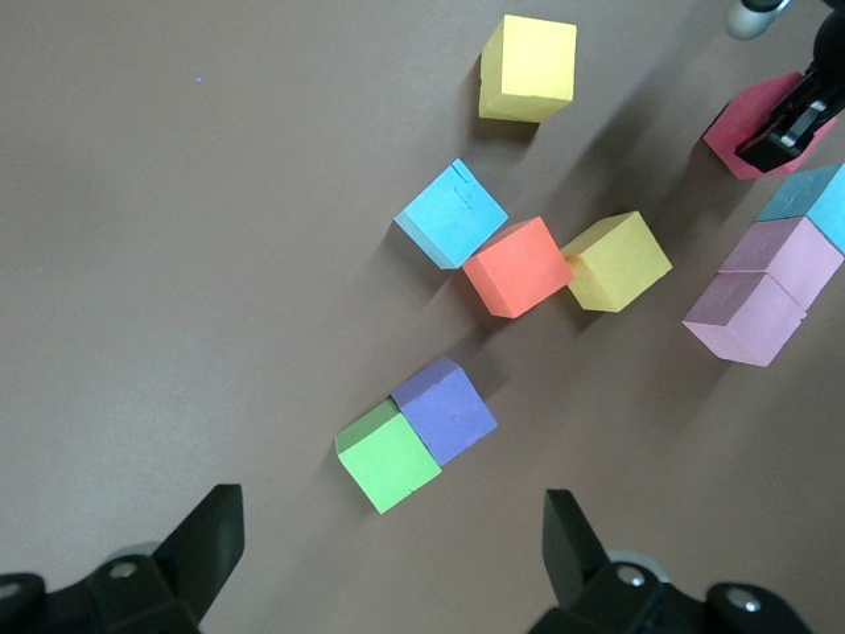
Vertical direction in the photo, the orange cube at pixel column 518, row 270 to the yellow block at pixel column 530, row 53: up.
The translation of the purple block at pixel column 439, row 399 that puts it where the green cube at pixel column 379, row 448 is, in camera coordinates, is 4.6 centimeters to the left, 3.7 centimeters down and 0.6 centimeters back.
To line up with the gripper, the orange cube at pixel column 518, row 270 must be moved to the left in this image.
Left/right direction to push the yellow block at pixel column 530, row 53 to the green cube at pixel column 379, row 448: left.
